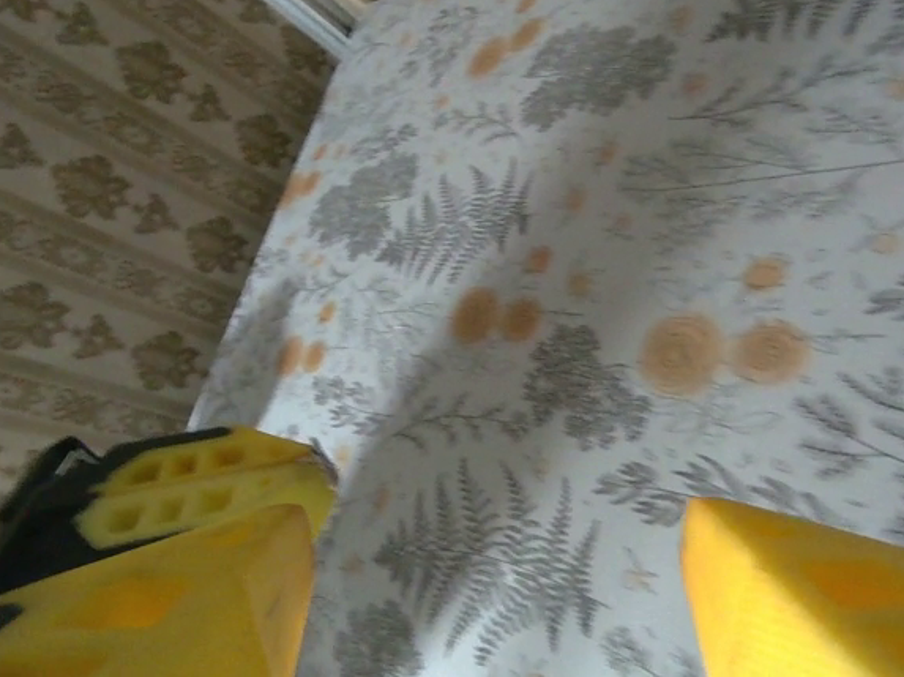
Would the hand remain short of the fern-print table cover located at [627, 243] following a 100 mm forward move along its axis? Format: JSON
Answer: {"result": true}
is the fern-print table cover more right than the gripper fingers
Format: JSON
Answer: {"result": true}
